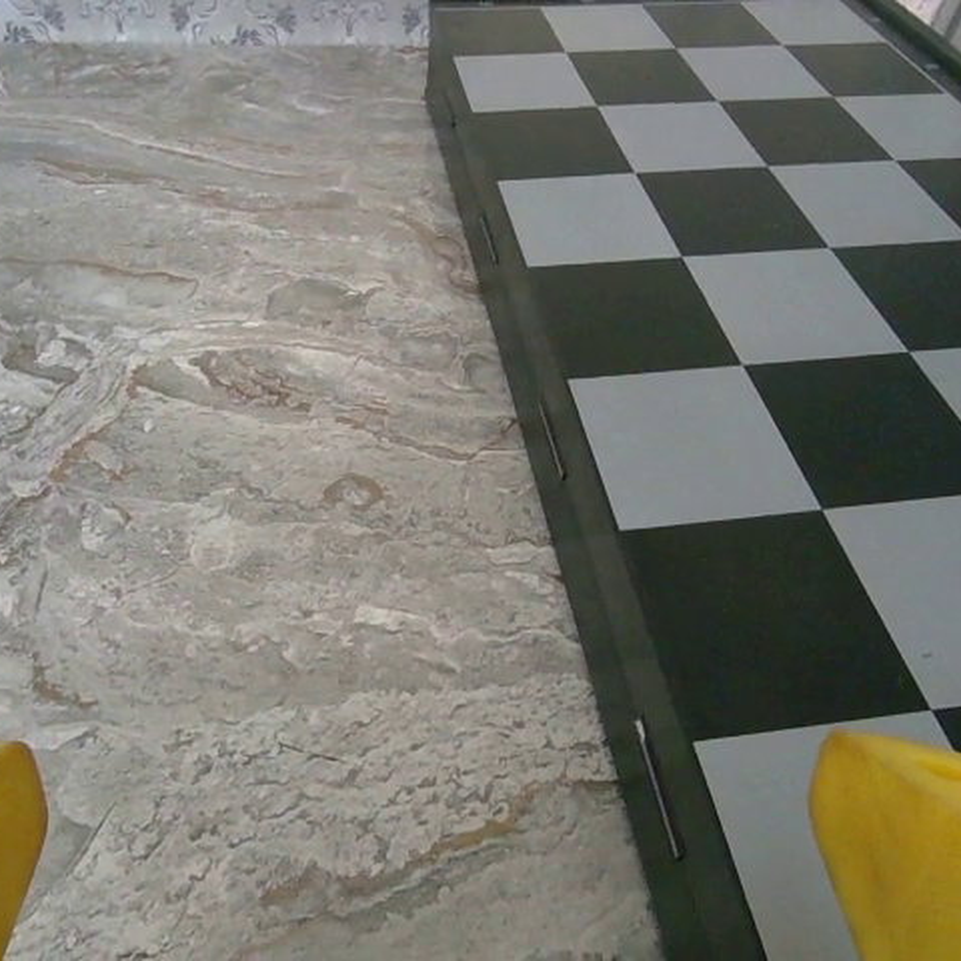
Prompt: Is the separation between the chessboard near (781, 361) and the tool tip below 10 inches? Yes or no?
Response: yes

